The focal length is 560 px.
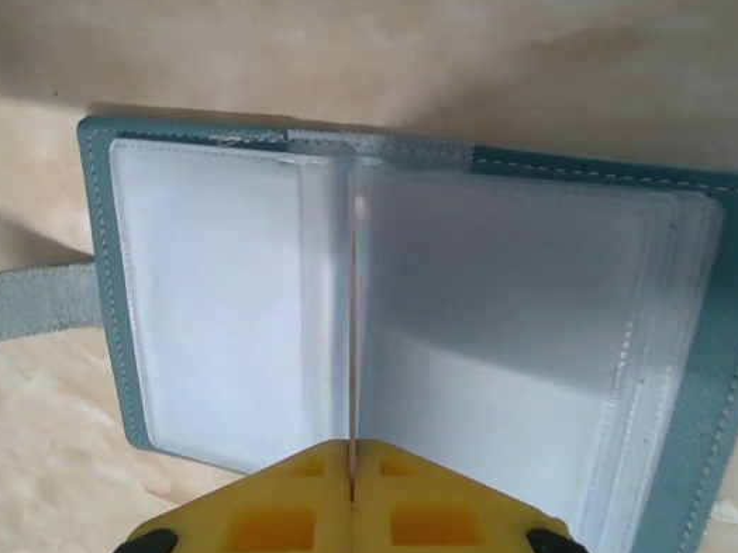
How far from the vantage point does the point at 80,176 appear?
0.15 m

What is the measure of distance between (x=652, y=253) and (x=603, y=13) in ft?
0.15

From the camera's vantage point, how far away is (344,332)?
0.450 ft

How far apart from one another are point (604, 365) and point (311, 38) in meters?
0.10

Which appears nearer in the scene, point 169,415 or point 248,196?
point 248,196

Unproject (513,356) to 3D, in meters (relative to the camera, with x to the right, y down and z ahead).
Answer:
(0.033, 0.018, 0.129)

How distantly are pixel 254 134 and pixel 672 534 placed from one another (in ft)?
0.45

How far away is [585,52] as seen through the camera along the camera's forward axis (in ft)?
0.34

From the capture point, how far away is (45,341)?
0.583 feet

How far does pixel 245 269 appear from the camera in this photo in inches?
5.28

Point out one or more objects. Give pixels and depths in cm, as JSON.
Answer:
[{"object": "sleeve", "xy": [507, 296], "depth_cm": 12.3}]

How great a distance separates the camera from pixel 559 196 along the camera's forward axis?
113mm

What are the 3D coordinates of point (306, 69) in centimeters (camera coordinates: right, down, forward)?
(-1.4, -4.6, 12.0)

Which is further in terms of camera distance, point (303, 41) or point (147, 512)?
point (147, 512)

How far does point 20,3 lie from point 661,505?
0.658 ft

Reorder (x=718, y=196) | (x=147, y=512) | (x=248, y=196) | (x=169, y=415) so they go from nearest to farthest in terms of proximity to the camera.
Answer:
(x=718, y=196) → (x=248, y=196) → (x=169, y=415) → (x=147, y=512)

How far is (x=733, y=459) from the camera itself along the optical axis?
0.13 m

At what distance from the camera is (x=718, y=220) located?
4.22 inches
